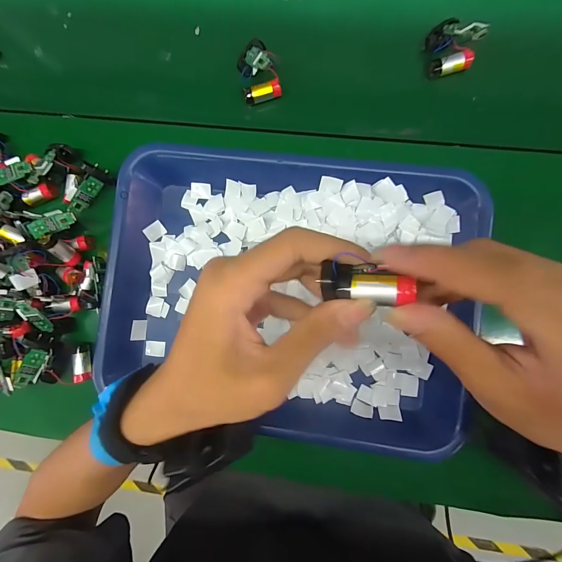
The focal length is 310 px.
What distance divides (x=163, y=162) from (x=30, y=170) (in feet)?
0.42

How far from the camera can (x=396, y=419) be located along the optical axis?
28.4 centimetres

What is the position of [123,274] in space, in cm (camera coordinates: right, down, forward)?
(-15.2, -0.6, 29.8)

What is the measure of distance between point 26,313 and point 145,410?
20.0 cm

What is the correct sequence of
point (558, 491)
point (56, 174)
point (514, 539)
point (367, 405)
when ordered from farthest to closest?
point (514, 539)
point (56, 174)
point (367, 405)
point (558, 491)

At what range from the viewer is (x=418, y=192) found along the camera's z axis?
0.931 ft

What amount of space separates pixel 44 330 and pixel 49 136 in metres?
0.20

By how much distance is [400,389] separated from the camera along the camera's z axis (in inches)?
11.57

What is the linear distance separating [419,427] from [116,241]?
12.86 inches

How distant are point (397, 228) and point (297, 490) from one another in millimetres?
288

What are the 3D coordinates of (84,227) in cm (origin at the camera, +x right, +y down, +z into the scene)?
(-22.1, -6.0, 34.7)

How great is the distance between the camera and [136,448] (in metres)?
0.19

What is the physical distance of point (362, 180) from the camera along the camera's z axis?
0.28 meters

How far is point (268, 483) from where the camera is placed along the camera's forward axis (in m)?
0.33

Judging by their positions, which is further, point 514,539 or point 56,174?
point 514,539

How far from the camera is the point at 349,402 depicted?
0.29 m

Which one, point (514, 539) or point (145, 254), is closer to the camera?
point (145, 254)

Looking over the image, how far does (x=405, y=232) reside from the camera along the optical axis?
28.8 cm

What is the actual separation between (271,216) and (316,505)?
293 mm

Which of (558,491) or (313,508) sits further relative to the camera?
(313,508)

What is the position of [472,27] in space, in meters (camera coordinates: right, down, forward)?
(0.166, -0.219, 0.267)

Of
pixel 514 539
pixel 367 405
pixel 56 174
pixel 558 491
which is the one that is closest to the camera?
pixel 558 491

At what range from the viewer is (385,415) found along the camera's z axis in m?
0.29
